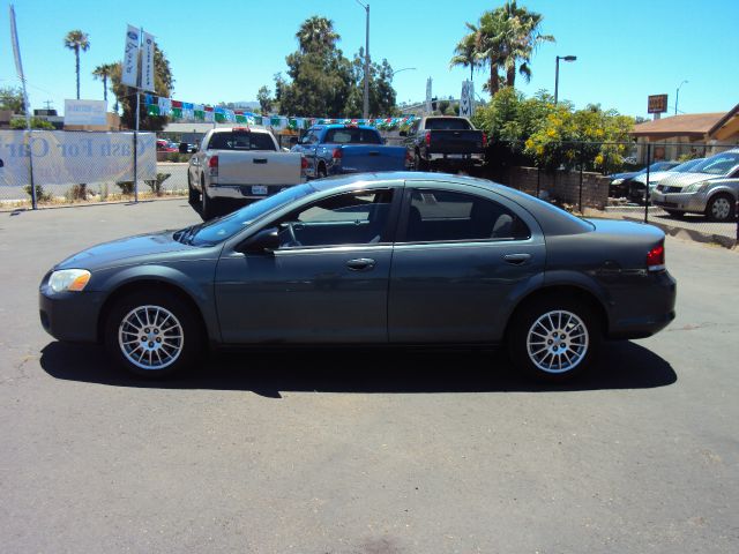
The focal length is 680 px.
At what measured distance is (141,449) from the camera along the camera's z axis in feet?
13.4

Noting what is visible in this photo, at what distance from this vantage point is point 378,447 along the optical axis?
4.19m

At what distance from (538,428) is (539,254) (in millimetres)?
1374

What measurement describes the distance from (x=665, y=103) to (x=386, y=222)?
270 ft

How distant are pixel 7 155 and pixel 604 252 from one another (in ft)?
53.1

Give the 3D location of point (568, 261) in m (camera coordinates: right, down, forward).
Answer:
(1.52, -0.12, 5.19)

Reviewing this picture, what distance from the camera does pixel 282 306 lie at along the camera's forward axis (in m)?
5.07

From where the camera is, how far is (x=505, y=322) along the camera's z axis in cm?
522

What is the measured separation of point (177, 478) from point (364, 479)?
1.03 m

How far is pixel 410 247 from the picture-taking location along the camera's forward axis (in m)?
5.18

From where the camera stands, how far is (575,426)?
454 cm

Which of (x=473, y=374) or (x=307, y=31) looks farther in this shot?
(x=307, y=31)

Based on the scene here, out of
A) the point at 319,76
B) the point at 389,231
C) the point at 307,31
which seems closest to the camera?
the point at 389,231

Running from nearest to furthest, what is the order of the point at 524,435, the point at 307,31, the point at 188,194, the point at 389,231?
the point at 524,435, the point at 389,231, the point at 188,194, the point at 307,31

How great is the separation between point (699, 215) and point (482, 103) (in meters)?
27.1

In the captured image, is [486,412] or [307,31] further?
[307,31]

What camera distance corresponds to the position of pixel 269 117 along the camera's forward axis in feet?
103

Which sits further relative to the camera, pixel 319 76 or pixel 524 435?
pixel 319 76

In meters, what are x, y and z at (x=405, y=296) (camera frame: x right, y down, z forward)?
(0.27, 0.14, 5.09)

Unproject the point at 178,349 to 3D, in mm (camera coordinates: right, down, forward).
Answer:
(-1448, 547, 5152)

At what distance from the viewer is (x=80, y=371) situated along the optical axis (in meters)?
5.41

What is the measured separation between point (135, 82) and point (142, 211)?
6.25 metres

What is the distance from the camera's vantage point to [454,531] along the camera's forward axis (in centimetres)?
330
